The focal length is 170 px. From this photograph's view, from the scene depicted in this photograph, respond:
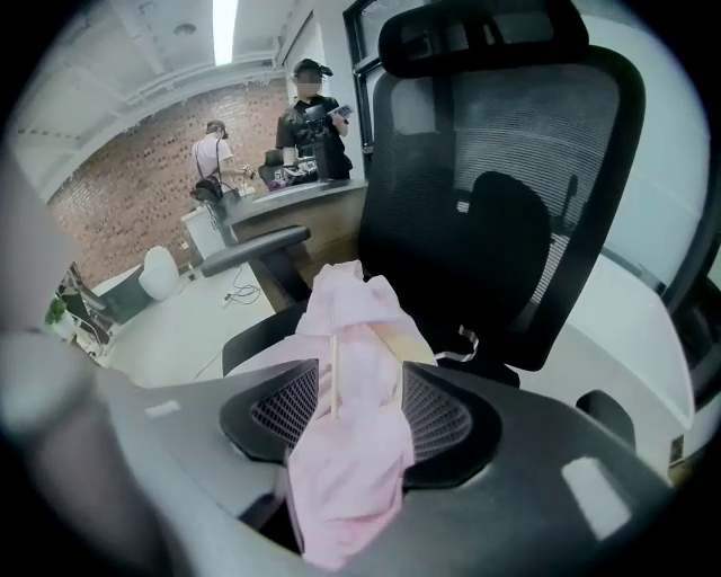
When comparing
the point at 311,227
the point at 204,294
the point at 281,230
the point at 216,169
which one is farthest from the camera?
the point at 204,294

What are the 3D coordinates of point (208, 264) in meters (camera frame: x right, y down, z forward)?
(-0.292, -0.036, 0.266)

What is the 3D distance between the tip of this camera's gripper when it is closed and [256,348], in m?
0.304

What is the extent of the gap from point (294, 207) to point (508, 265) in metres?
0.453

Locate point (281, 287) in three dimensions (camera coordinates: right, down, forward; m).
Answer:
(-0.204, 0.013, 0.422)

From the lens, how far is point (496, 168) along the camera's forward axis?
0.174 meters

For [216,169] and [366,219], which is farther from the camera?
[216,169]

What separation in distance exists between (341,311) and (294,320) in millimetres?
170

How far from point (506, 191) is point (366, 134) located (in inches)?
70.09

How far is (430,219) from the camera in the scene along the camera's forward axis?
282 mm

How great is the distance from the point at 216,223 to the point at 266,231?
212.7 cm

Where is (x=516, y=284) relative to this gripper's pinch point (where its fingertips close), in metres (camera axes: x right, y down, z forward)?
(0.237, -0.051, 0.089)

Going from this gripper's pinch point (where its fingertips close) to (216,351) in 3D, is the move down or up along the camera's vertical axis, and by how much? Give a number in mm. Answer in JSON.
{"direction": "down", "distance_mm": 401}

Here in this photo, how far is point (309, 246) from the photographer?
457 mm

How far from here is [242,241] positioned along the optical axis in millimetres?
340

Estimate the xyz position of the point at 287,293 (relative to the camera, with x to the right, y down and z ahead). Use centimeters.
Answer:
(-18.8, 2.8, 43.0)

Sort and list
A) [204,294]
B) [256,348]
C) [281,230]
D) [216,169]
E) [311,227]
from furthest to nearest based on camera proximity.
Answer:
[204,294] → [216,169] → [311,227] → [281,230] → [256,348]

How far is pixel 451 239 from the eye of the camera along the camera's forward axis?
0.263 m

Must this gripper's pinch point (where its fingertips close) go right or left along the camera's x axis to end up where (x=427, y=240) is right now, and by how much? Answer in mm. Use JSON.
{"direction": "right", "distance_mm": 135}

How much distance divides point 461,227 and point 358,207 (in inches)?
12.58

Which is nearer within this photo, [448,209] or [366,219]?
[448,209]

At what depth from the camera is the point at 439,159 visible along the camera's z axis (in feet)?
0.768

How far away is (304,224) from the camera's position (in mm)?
424

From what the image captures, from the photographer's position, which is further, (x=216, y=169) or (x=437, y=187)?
(x=216, y=169)

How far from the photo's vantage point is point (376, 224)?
0.390m

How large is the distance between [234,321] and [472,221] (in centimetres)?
145.5

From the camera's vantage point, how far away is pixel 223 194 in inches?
52.53
